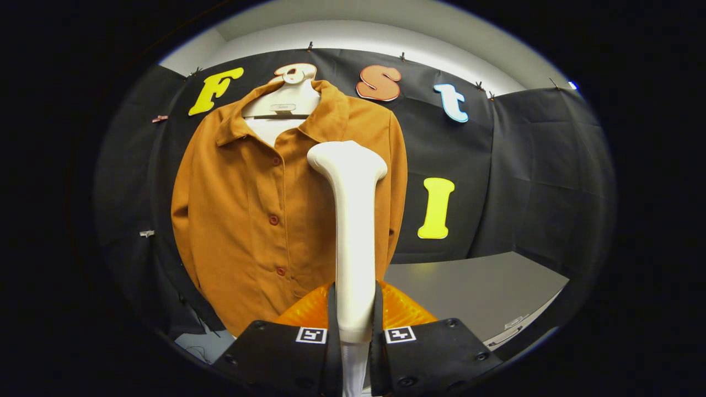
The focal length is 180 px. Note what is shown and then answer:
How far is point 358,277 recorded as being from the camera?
0.111 m

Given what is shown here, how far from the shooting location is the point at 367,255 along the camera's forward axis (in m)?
0.118

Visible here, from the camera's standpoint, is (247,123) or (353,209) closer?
(353,209)

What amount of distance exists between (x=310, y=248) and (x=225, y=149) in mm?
235

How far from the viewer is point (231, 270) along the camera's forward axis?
24.0 cm

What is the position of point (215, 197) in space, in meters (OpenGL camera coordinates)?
(-0.233, 0.017, -0.229)

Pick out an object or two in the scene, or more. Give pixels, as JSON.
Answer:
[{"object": "pale ceiling", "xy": [387, 19]}]

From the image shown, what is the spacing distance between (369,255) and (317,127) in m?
0.214

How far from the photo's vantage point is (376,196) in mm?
259

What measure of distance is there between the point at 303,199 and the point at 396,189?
140 millimetres

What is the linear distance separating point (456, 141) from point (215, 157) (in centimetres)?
89.0

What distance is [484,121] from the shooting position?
2.280 feet

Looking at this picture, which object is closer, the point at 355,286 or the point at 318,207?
the point at 355,286

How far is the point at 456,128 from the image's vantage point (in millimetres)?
689

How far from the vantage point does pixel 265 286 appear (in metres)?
0.252

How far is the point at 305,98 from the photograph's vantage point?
0.836 feet

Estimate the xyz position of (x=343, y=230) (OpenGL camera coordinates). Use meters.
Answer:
(-0.010, -0.020, -0.123)

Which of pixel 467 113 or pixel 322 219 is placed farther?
pixel 467 113
